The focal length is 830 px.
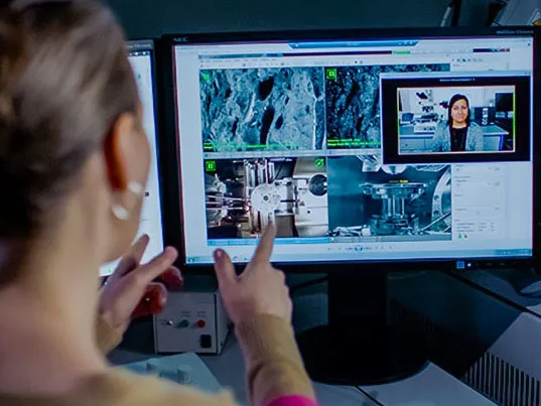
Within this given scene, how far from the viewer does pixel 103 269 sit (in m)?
1.13

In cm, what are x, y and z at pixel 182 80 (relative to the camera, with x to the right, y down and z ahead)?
(-12, -17, 113)

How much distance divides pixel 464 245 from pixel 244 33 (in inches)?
16.6

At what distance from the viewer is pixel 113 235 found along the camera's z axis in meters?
0.61

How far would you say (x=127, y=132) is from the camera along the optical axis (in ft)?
1.91

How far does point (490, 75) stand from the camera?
3.60 ft

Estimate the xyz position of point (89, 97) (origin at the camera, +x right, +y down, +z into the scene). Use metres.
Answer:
(-0.12, -0.07, 0.55)

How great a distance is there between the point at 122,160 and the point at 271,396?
0.26 meters

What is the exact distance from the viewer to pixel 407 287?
1.41m

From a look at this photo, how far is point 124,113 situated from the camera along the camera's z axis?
58 centimetres

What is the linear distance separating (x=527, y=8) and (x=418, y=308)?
52 centimetres

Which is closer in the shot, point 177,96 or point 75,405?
point 75,405

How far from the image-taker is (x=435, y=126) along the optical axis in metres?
1.11

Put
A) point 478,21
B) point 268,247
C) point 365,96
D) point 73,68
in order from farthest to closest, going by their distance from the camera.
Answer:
1. point 478,21
2. point 365,96
3. point 268,247
4. point 73,68

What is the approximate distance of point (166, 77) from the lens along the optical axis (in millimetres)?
1127

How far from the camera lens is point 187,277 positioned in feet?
4.21

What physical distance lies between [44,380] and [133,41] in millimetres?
648

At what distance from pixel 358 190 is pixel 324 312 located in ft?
1.16

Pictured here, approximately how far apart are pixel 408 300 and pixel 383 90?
44 centimetres

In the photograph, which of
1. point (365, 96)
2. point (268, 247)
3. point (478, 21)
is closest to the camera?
point (268, 247)

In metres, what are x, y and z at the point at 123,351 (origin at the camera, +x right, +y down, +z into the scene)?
(-0.22, 0.22, 1.26)

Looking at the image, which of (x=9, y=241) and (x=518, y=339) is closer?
(x=9, y=241)
